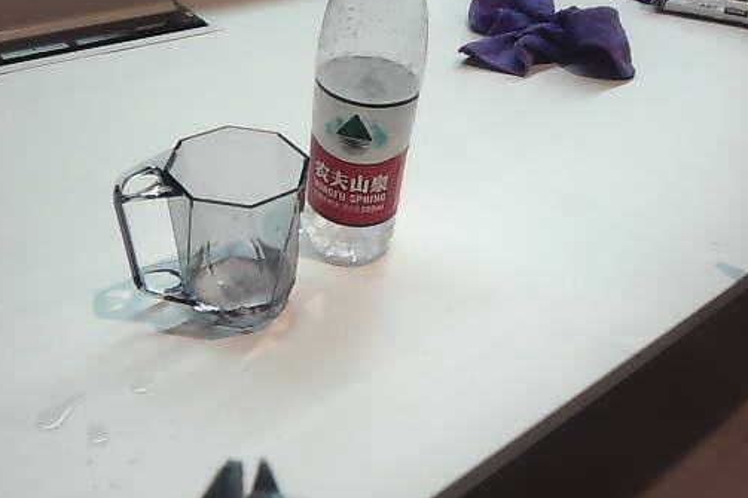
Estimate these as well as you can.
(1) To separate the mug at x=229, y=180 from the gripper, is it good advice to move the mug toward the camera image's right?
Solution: No.
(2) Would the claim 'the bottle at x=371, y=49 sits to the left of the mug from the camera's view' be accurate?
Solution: No.
